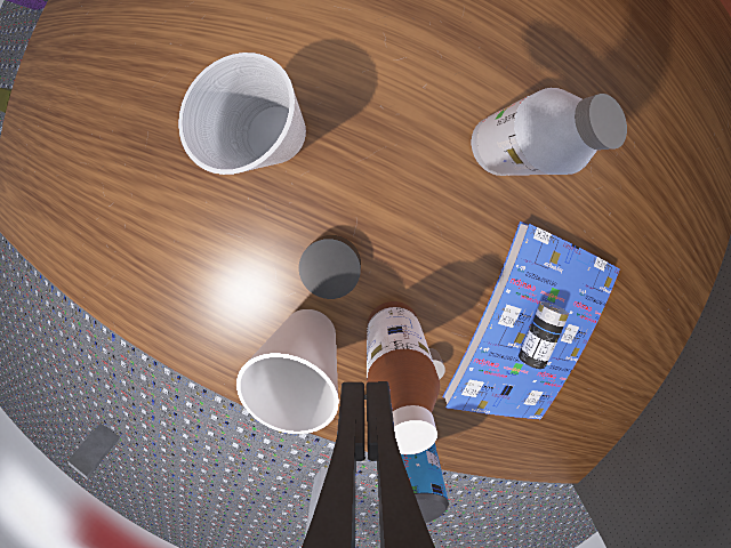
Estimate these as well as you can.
camera to the cup located at x=294, y=383 distance pls
About 0.267 m

distance the spot at pixel x=192, y=168 and the cup located at x=294, y=383
About 0.233 m

What is the distance between the camera and the bottle located at x=403, y=372?
About 0.186 m

camera distance: the battery located at x=543, y=335 less than the spot at pixel x=655, y=316? (yes/no)
Yes

Depth-wise, which is further back, the spot at pixel x=448, y=420 or the cylinder located at x=330, y=267?
The spot at pixel x=448, y=420

Estimate how far from the lens the book located at x=512, y=319 is.
About 0.279 m

What's the camera's distance to the spot at pixel x=174, y=426?
About 1.452 m

